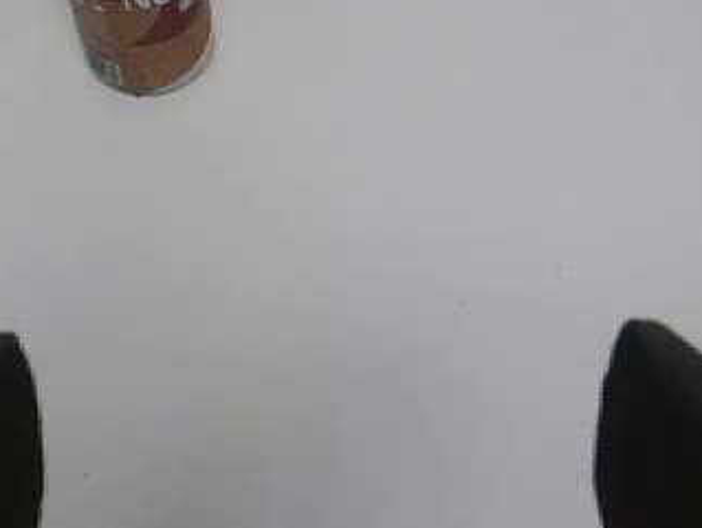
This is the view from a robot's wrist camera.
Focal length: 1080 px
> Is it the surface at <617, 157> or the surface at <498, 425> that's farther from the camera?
surface at <617, 157>
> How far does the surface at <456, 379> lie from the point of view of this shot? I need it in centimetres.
37.8
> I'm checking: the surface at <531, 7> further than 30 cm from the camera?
yes
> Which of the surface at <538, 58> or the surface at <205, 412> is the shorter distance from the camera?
surface at <205, 412>
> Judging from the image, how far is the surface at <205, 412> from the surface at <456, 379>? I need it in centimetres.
8.7
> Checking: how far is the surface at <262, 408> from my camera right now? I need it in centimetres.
37.4
